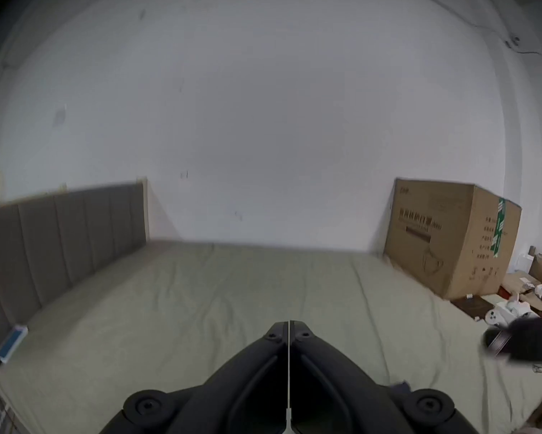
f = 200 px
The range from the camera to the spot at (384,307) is 0.56m.
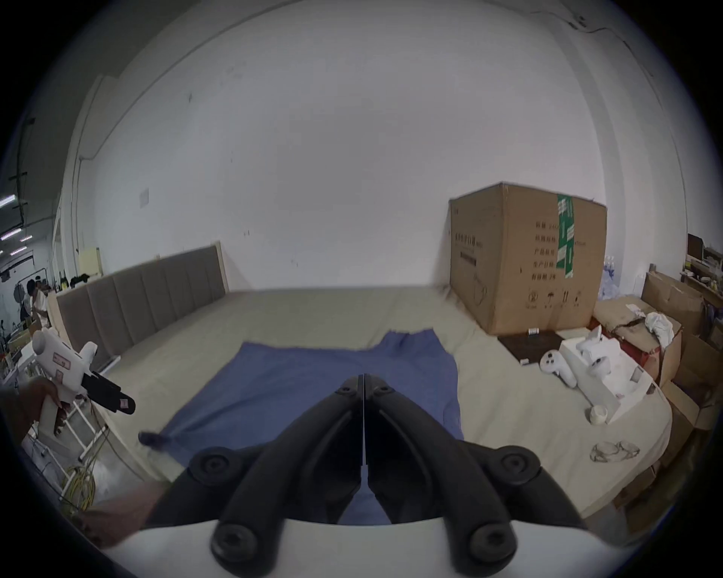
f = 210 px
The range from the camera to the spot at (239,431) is 0.32m.
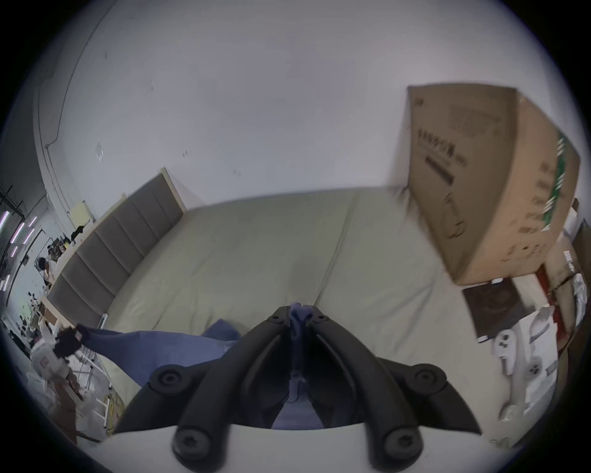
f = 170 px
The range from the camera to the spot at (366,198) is 0.74m.
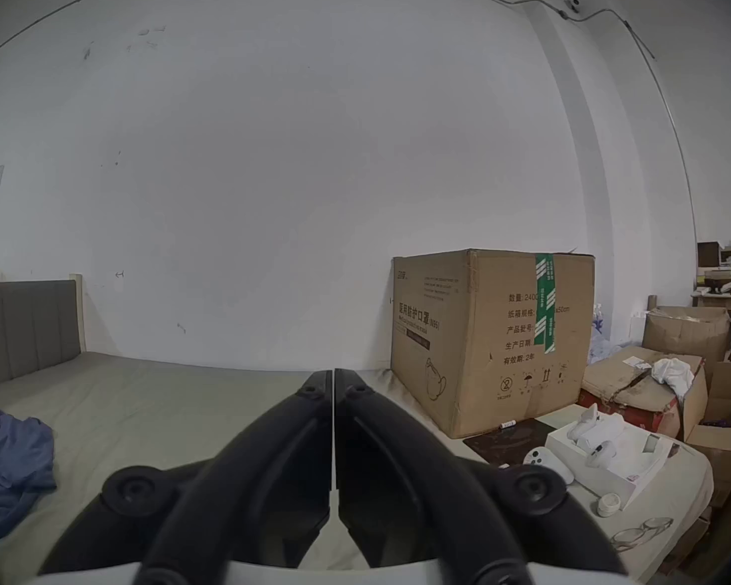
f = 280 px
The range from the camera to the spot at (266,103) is 1.05m.
